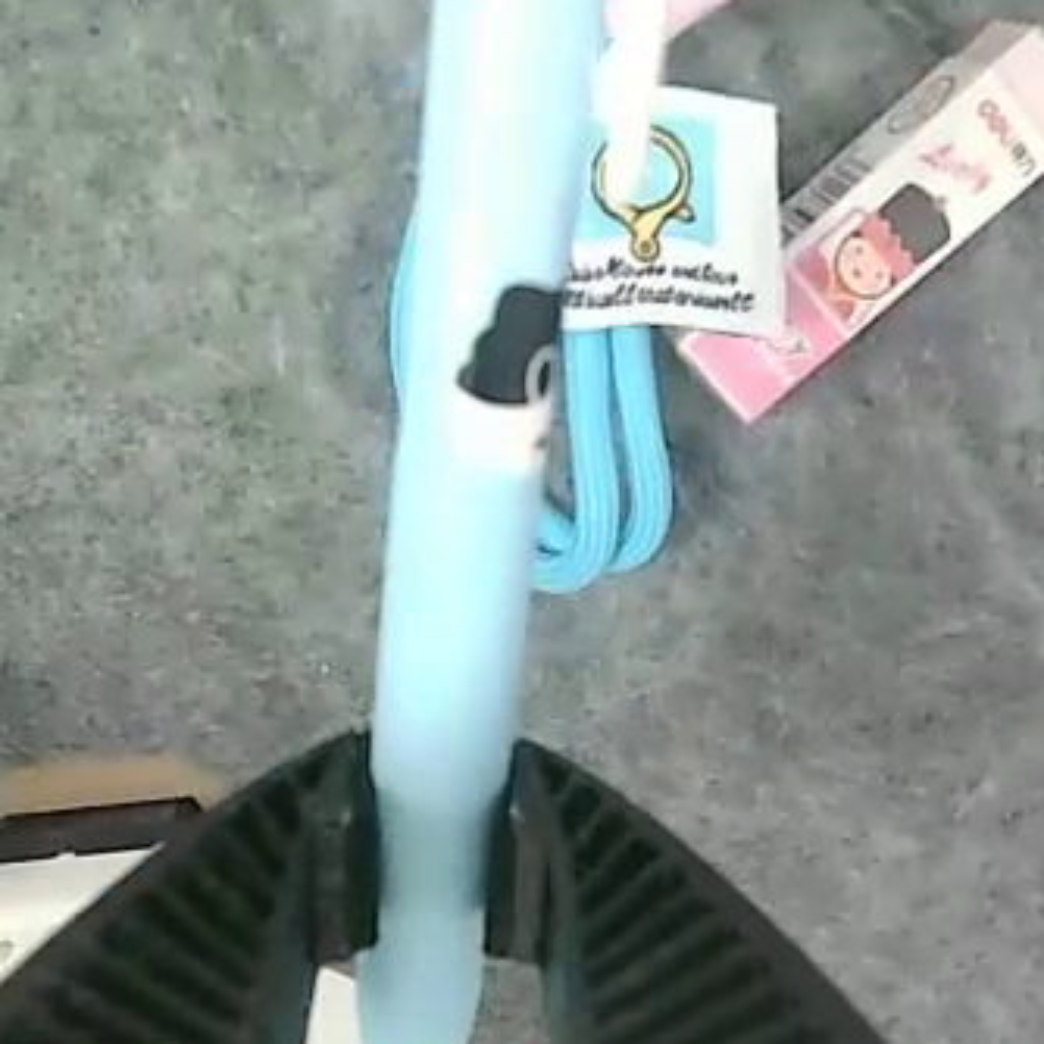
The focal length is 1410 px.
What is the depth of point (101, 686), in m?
0.217
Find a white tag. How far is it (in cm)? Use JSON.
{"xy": [682, 257], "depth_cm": 18.3}
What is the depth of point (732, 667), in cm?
21.8
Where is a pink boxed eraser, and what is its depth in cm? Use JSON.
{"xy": [995, 110], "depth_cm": 18.0}
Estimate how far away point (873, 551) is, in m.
0.212
